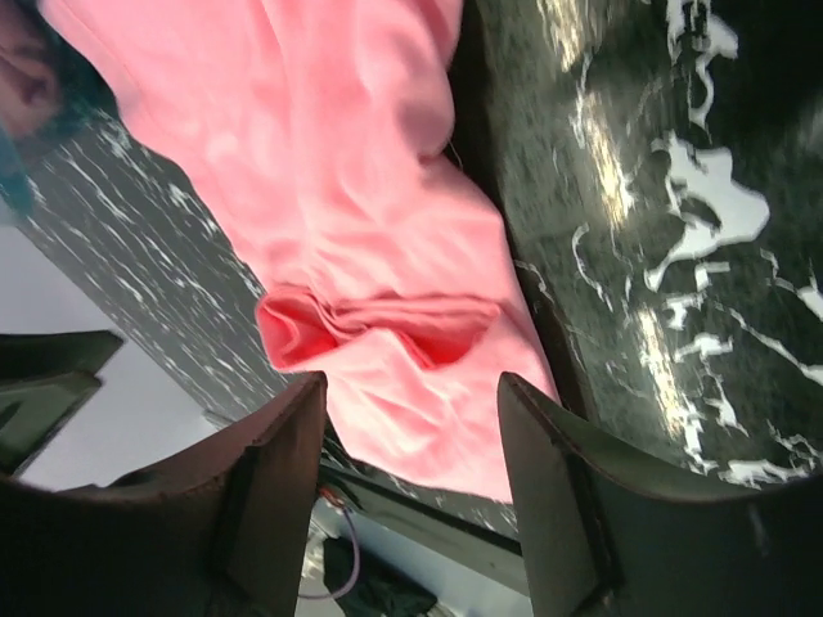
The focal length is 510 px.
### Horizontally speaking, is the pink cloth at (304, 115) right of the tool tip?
No

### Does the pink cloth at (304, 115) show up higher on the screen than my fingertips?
Yes

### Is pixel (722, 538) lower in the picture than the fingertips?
Yes

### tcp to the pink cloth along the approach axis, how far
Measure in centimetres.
9.4 centimetres

